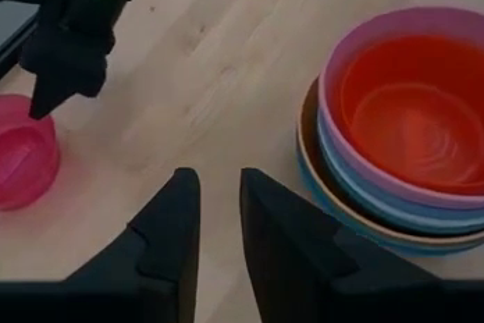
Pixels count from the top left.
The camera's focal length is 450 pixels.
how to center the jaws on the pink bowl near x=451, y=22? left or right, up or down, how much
0.184 m to the right / 0.006 m up
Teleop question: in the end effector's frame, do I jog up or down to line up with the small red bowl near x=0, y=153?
Down
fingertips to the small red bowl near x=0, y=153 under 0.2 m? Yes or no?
No
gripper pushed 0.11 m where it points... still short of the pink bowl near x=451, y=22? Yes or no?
Yes
